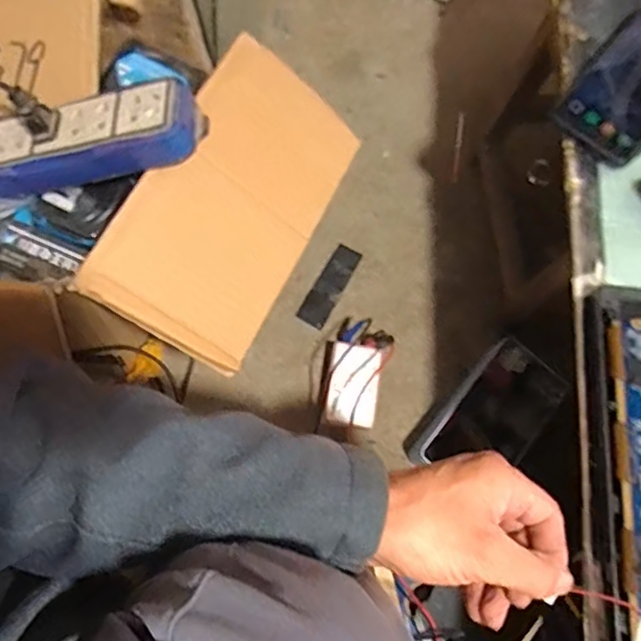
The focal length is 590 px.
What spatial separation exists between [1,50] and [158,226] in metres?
0.188

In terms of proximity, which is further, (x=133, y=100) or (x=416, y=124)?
(x=416, y=124)

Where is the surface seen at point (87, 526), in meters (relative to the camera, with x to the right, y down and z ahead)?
(-0.117, 0.104, 0.297)

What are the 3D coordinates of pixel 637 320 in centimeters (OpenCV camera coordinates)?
(22.7, 0.0, 42.3)

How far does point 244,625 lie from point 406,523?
0.394ft

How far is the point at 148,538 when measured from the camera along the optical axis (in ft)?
0.961

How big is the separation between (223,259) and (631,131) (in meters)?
0.346

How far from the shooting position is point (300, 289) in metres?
0.724

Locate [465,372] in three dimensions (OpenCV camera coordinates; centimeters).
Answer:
(17.3, 6.2, 70.6)

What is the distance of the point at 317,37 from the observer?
33.03 inches

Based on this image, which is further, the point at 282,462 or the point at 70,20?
the point at 70,20

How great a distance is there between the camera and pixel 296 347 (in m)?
0.711

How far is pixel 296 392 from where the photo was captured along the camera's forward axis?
2.288ft

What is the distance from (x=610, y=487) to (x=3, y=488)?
372 millimetres

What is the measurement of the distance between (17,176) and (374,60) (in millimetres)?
570

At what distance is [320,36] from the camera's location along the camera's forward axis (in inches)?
33.09

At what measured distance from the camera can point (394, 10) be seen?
856mm

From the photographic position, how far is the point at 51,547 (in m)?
0.307

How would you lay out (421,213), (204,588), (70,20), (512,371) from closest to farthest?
(204,588) < (70,20) < (512,371) < (421,213)

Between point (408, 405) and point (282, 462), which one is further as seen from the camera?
point (408, 405)

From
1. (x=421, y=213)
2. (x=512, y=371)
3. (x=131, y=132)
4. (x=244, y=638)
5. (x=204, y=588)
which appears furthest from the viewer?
(x=421, y=213)

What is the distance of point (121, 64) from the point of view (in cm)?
49.2

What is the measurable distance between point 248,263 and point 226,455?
0.634ft
